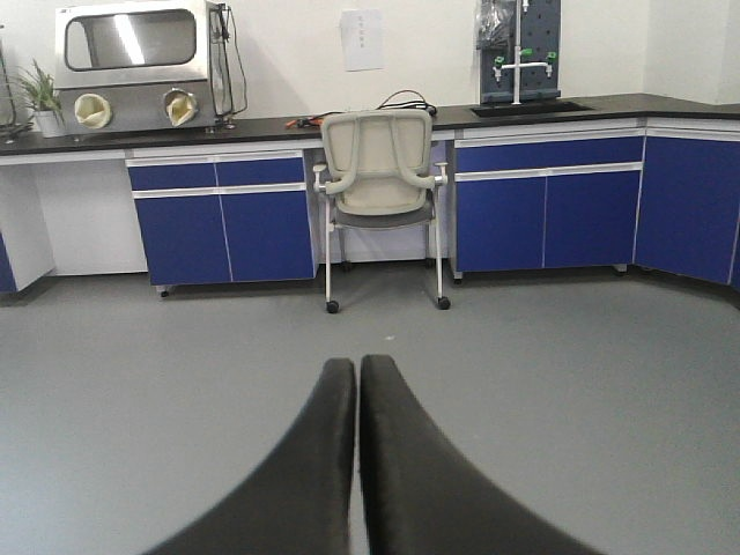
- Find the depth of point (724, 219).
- 222 centimetres
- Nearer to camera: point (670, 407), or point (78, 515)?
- point (78, 515)
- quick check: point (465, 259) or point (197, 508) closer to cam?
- point (197, 508)
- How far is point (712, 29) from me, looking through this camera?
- 236 centimetres
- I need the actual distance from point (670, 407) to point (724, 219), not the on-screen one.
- 93 centimetres
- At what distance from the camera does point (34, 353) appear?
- 228 centimetres
